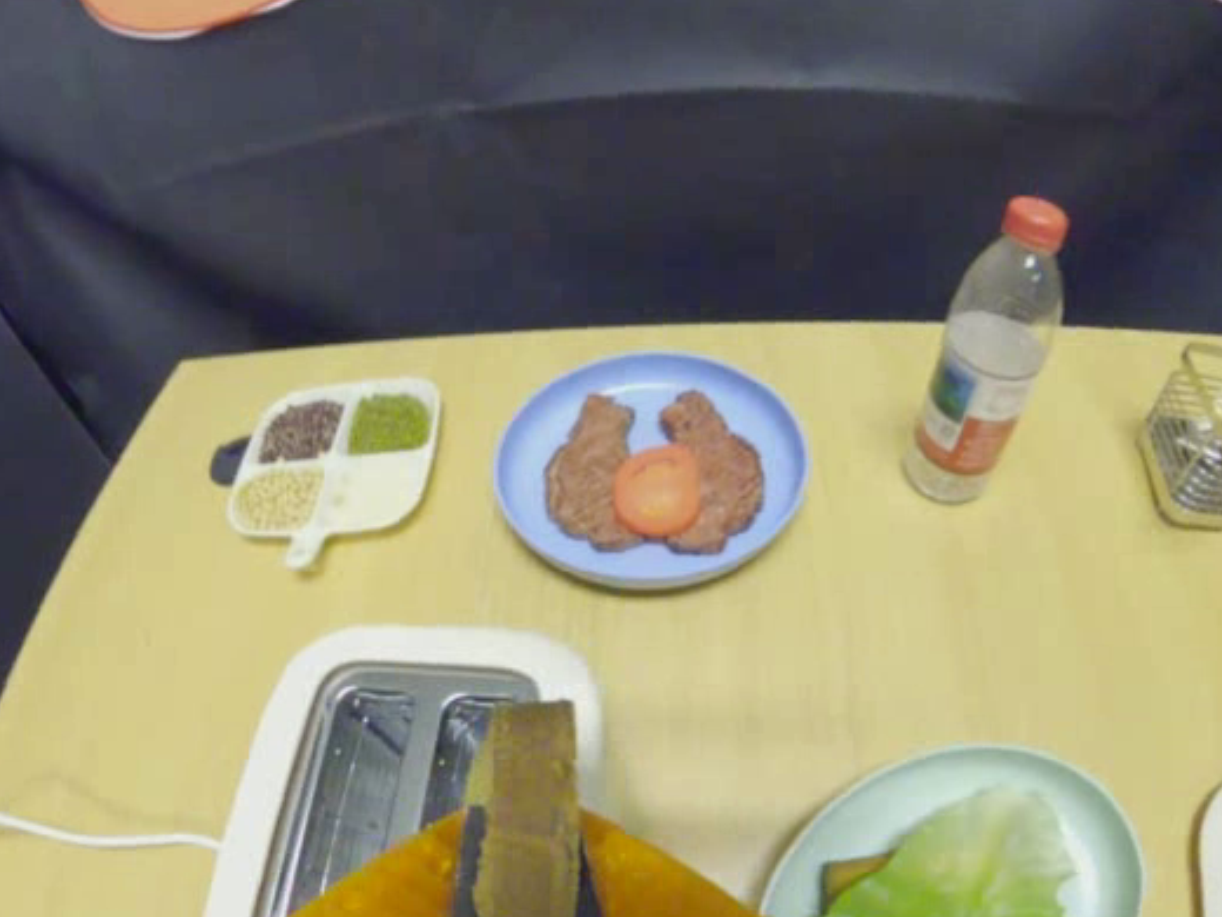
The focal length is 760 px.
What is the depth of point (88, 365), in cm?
78.2
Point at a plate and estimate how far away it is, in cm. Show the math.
Location: (642, 379)
Edges: (497, 471), (807, 471)
Size in the image = 807 − 497 = 310 px
True size ≈ 20.4 cm
Depth = focal length × true size ÷ size in the image = 760 × 20.4 ÷ 310 = 50.0 cm
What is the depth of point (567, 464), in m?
0.496
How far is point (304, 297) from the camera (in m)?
0.715
